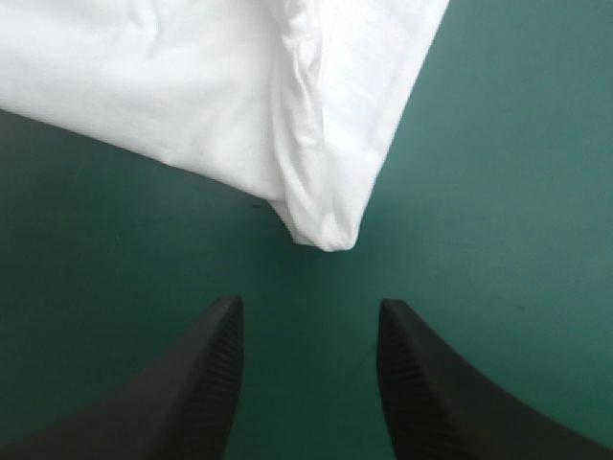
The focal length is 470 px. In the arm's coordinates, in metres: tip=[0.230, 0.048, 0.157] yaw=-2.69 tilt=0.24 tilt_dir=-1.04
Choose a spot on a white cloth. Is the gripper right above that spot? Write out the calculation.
White cloth: at (273, 98)
Going straight down, the gripper lands at: (311, 261)
Offset right in the image ≈ -0.016 m
Offset up in the image ≈ 0.067 m
Image right, in the arm's axes = (cos(yaw), sin(yaw)) = (cos(-2.69), sin(-2.69)) = (-0.900, -0.436)
Image up, in the arm's axes = (-sin(yaw), cos(yaw)) = (0.436, -0.900)
Move = offset right * image right + offset up * image up = -0.016 * (-0.900, -0.436) + 0.067 * (0.436, -0.900) = (0.044, -0.053) m
Target = tip + move = (0.230, 0.048) + (0.044, -0.053) = (0.274, -0.005) m
Length of the move = sqrt(0.044^2 + (-0.053)^2) = 0.069 m
Lined up (within 0.02 m)? 0.069 >= 0.02, so no
